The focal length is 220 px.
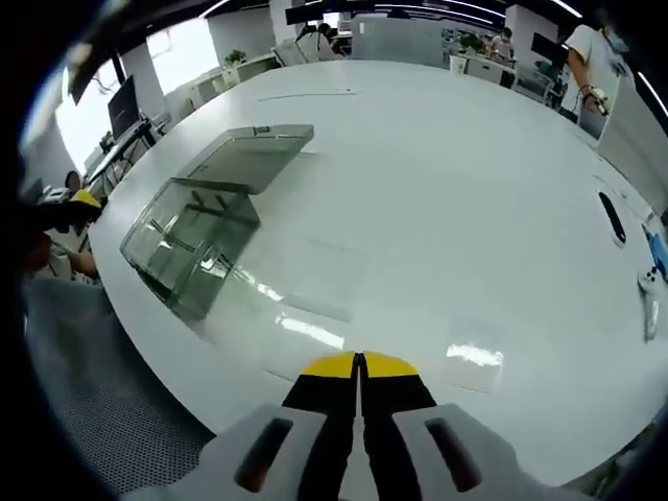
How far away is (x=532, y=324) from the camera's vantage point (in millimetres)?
127

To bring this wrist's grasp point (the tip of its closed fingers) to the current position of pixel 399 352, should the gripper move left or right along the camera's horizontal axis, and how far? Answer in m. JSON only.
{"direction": "right", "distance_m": 0.020}

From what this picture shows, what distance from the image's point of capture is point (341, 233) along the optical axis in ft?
0.61

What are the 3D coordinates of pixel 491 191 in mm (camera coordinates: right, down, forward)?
(156, -71, 205)

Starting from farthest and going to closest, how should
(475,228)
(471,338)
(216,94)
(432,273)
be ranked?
(216,94) > (475,228) > (432,273) > (471,338)

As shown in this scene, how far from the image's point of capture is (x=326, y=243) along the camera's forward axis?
18.2 centimetres

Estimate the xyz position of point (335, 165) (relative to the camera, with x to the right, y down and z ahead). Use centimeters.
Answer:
(-1.9, -10.3, 24.1)

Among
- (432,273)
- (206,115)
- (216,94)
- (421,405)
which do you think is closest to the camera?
(421,405)

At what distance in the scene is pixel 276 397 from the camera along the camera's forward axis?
0.392ft

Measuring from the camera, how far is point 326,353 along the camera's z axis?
0.14m

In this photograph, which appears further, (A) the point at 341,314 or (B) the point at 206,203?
(B) the point at 206,203

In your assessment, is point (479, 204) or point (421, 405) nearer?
point (421, 405)

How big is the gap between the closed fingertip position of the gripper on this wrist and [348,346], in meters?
0.02

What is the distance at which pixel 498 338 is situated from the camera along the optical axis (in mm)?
127

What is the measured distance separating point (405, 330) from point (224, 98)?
976 mm

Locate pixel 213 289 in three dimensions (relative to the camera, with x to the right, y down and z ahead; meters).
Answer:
(-0.116, 0.030, 0.156)

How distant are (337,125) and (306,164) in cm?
11.2

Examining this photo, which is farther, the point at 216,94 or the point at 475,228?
the point at 216,94

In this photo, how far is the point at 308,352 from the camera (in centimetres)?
13.6

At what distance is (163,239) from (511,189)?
44.2 centimetres

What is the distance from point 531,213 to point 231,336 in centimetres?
32.1

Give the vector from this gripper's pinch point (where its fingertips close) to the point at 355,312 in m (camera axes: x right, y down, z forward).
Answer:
(-0.009, -0.015, 0.022)

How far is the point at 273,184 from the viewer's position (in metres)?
0.23

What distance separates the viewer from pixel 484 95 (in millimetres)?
440

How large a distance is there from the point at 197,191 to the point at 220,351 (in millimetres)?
179

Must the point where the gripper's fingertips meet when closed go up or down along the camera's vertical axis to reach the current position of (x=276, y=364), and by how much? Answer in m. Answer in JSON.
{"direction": "down", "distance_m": 0.021}

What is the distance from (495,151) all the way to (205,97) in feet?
15.83
